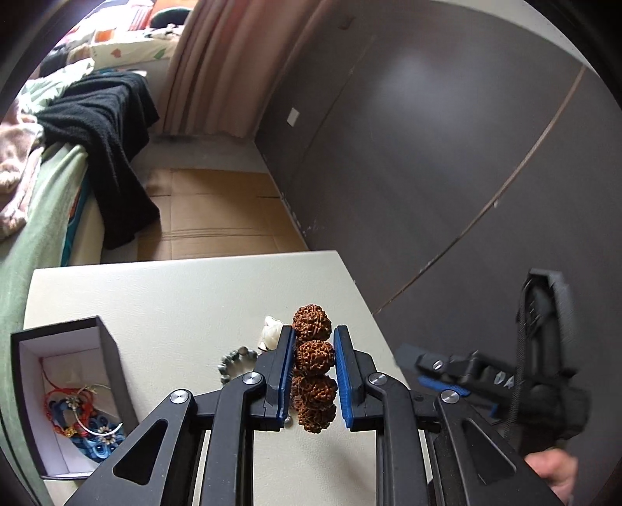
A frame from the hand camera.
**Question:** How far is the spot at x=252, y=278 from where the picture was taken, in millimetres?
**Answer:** It's about 277 millimetres away.

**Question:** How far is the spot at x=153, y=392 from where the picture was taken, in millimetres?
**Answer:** It's about 155 millimetres away.

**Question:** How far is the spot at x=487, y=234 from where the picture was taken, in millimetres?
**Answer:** It's about 444 millimetres away.

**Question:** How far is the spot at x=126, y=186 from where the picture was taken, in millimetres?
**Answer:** It's about 504 millimetres away.

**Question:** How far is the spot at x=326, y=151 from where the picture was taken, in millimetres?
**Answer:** It's about 883 millimetres away.

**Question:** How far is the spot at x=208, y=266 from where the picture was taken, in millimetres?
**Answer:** It's about 259 millimetres away.

